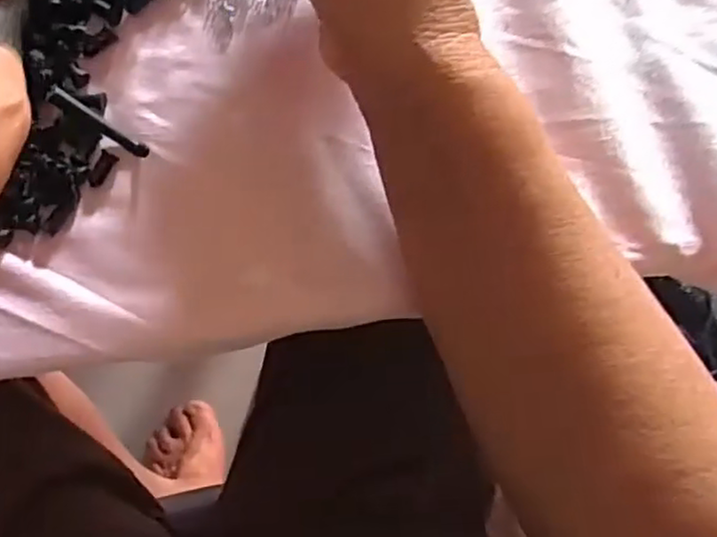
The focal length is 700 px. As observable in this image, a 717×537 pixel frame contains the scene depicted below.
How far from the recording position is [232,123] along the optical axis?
0.990ft

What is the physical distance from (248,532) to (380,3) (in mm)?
332

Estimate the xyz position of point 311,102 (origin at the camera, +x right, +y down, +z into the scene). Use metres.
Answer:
(-0.022, -0.071, 0.305)

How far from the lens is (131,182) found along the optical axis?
0.297 metres

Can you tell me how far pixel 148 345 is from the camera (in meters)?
0.288

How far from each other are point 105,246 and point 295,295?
8.6cm

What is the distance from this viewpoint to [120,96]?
300 mm

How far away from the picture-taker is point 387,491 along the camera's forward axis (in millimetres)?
414

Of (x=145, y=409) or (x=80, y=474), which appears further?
(x=145, y=409)

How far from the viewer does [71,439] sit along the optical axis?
443mm

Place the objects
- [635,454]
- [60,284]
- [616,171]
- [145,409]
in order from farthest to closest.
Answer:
[145,409]
[616,171]
[60,284]
[635,454]

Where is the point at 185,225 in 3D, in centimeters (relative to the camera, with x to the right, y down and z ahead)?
(-7.6, -1.9, 29.6)

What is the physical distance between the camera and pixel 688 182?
1.048 ft

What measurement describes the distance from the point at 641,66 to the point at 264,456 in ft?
0.995

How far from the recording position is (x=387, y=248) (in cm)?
29.8

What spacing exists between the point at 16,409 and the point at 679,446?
37.2 cm

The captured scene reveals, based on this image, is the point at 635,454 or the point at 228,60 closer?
the point at 635,454

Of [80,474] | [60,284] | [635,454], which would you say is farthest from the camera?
[80,474]

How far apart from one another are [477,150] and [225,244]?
0.362 feet

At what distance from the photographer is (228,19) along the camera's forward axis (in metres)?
0.308

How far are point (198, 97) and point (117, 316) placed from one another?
102 mm

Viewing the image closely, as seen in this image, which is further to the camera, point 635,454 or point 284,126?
point 284,126

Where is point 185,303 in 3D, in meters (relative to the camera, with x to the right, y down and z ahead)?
(-0.075, 0.015, 0.291)
